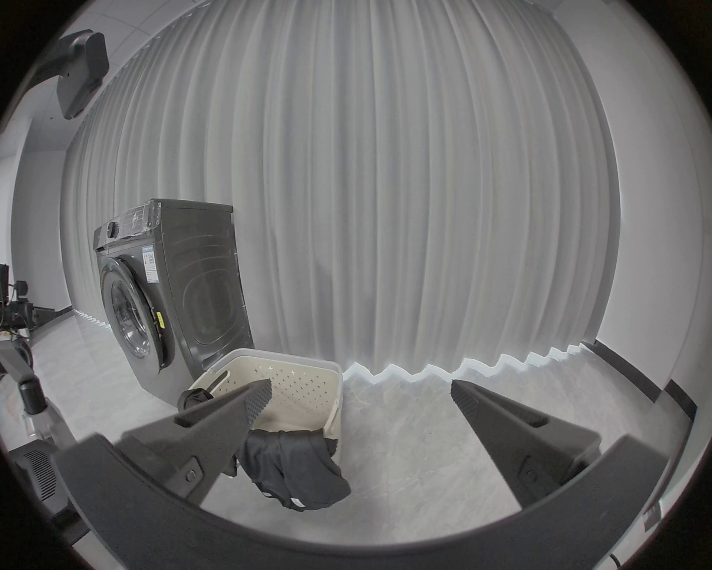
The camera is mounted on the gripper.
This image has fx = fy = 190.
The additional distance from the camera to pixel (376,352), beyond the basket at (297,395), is 11.2 inches.
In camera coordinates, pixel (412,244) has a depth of 30.2 inches.
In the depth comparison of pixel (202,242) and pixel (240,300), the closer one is pixel (202,242).
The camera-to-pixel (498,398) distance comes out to 2.7 inches.
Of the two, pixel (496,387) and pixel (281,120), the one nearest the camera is pixel (281,120).
